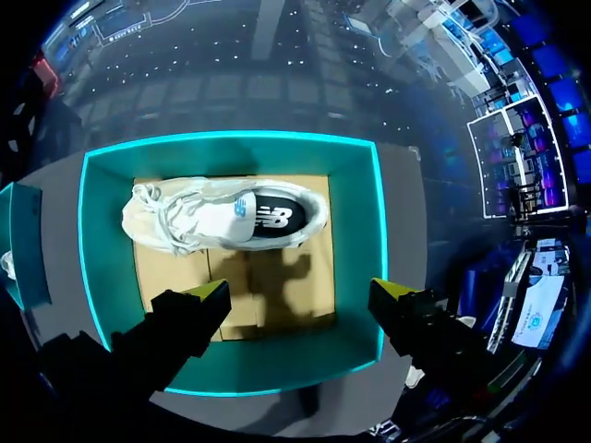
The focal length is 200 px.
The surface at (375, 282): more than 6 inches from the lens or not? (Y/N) N
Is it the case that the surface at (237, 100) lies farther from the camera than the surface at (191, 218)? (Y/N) Y
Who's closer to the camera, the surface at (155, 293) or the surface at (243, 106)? surface at (155, 293)
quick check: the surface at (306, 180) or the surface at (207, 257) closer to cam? surface at (207, 257)
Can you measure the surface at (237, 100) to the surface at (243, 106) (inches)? 0.8
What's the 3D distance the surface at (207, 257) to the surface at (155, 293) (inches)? 4.9
